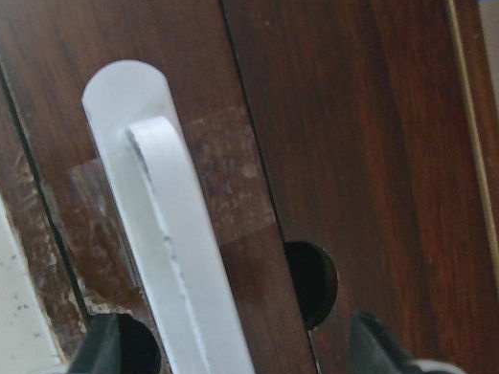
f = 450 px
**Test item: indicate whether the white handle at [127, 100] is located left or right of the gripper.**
Left

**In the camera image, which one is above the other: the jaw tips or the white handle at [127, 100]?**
The white handle at [127, 100]

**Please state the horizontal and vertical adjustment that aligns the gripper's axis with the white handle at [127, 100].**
Left: 3.6 centimetres / up: 7.5 centimetres

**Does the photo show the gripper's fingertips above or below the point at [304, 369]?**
Above

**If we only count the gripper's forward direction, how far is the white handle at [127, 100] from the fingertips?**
Approximately 0.8 centimetres

